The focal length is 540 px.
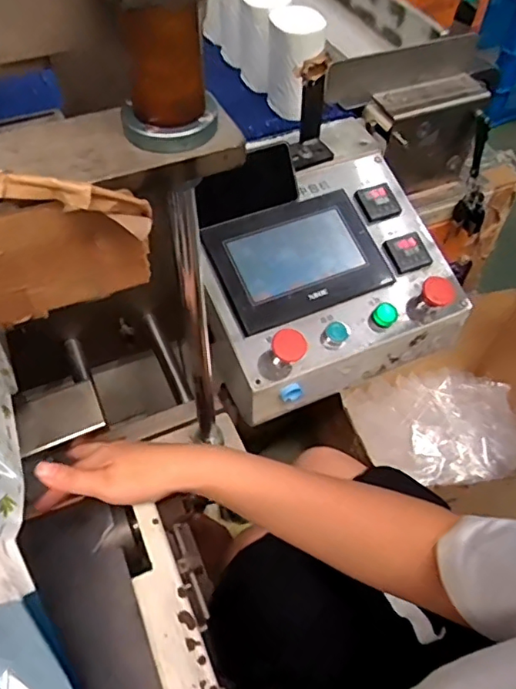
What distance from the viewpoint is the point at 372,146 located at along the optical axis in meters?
0.768

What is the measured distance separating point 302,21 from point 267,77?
0.105 metres

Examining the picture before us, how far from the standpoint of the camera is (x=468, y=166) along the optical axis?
0.943 meters

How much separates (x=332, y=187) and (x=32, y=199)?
52.4cm

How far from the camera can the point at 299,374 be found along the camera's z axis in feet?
2.074

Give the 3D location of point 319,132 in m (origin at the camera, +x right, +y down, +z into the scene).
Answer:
(0.088, -0.301, 0.771)

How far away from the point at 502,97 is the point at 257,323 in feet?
7.801

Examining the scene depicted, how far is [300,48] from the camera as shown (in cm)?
68.9

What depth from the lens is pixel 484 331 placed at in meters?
1.217

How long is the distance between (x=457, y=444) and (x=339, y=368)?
1.879 feet

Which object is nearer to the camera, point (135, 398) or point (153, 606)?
point (153, 606)

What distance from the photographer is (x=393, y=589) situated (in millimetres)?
434

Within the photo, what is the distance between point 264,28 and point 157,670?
74.9 centimetres

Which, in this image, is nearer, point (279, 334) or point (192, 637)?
point (192, 637)

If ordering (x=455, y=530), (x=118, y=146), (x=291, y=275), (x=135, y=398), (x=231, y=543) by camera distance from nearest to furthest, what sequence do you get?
1. (x=118, y=146)
2. (x=455, y=530)
3. (x=231, y=543)
4. (x=291, y=275)
5. (x=135, y=398)

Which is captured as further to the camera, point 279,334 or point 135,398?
point 135,398

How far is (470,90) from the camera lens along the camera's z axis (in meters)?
0.839

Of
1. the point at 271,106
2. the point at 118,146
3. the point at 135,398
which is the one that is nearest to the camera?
the point at 118,146

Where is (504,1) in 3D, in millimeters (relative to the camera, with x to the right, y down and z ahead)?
(886, -1236, 1950)

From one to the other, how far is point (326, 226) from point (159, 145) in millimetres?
433

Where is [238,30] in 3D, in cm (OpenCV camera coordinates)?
(-2.9, -47.0, 81.1)

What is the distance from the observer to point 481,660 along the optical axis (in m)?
0.297

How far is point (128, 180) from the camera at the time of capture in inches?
11.31
